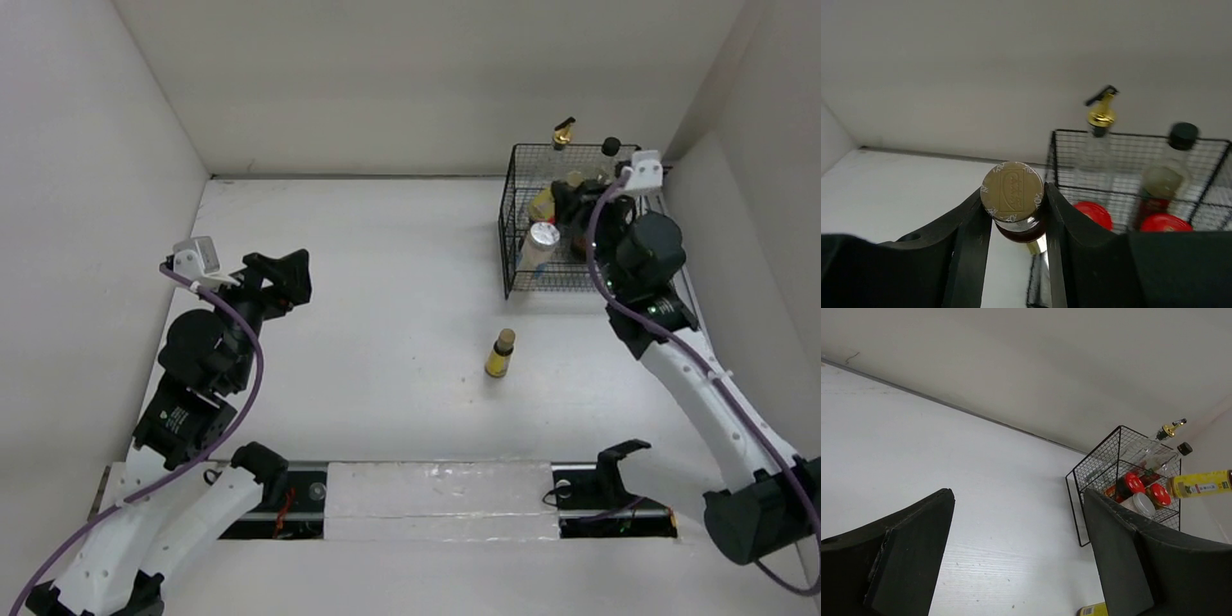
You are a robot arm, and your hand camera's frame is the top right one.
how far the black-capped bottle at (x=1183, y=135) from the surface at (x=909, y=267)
approx. 32 centimeters

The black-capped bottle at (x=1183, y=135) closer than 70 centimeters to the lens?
yes

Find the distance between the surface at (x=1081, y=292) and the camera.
approx. 6 centimeters

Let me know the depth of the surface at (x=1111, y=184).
approx. 37 centimeters

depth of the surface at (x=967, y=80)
approx. 58 centimeters

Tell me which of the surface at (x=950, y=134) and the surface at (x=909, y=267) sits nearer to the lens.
the surface at (x=909, y=267)

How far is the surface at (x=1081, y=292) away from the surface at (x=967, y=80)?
approx. 58 centimeters

